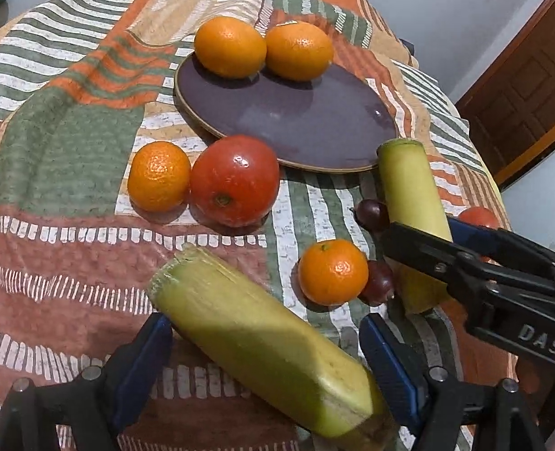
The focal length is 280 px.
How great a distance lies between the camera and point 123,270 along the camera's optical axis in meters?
0.12

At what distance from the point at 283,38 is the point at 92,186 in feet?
0.65

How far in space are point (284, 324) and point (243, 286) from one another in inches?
0.82

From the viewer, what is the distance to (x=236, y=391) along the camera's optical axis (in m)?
0.10

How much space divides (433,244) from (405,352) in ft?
0.18

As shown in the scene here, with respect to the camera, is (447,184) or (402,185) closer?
(402,185)

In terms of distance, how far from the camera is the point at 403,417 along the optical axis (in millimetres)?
61

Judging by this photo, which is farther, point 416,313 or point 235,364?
point 416,313

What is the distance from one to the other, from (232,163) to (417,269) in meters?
0.10

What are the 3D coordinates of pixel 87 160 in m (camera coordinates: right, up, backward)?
(-0.115, 0.042, -0.137)

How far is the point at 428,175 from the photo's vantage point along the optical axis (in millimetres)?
155

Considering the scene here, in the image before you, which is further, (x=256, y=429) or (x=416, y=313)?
(x=416, y=313)

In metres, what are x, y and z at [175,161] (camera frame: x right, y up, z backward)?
(-0.050, 0.032, -0.127)

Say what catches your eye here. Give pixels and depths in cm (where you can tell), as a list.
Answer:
- purple plate (301,118): 21.5 cm
- wooden door (545,77)
- red tomato (235,179): 12.2 cm
- patterned cloth (62,155): 13.2 cm

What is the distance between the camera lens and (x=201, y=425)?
0.09 m

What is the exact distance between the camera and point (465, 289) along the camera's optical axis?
0.09 m

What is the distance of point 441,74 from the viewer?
159.2cm

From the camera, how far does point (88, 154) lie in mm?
140
